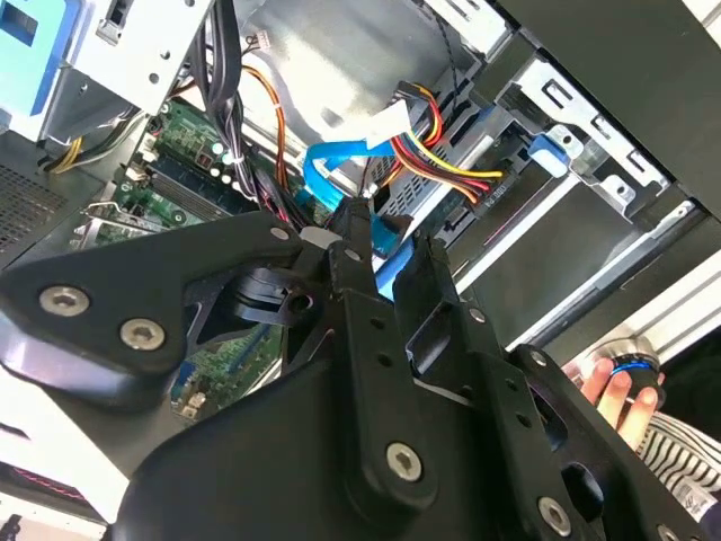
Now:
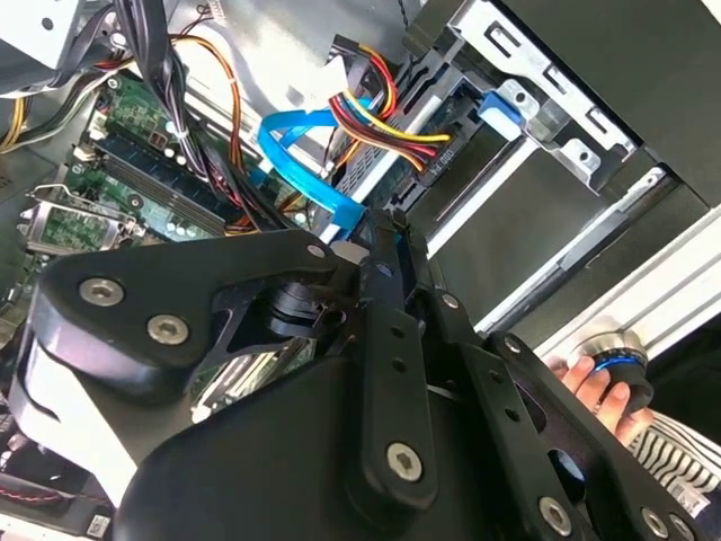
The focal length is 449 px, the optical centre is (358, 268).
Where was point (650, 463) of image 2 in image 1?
[657, 464]
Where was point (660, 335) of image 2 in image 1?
[670, 341]
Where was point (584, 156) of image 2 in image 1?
[621, 189]
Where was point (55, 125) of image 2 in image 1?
[108, 147]
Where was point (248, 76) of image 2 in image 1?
[288, 100]
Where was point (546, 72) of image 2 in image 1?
[594, 121]
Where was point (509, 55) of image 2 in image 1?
[562, 107]
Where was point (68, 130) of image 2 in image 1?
[117, 151]
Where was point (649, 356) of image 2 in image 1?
[661, 361]
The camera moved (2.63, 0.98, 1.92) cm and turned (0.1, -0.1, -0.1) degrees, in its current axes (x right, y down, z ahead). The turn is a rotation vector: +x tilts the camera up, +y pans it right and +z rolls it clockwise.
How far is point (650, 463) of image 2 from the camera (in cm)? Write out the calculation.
Same point in image 1: (657, 464)
Lens distortion: small
Without the rotation = (657, 464) rotated by (-0.1, 0.1, 0.1) degrees = (658, 466)
Shift in x = 658 - 650 = 8 px, too small to triangulate
Depth ≈ 68.4 cm
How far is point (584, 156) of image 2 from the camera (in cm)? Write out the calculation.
Same point in image 1: (621, 189)
Lens distortion: small
Without the rotation = (621, 189) rotated by (-0.1, 0.1, 0.1) degrees = (622, 190)
Shift in x = 622 - 584 = 38 px
Pixels from centre = 622 - 358 = 264 px
Depth = (focal length × move right - pixels from centre × move ahead) / shift = (449 × 2.63 - 264 × 1.92) / 38 = (1180.87 - 506.88) / 38 = 673.99 / 38 = 17.7 cm
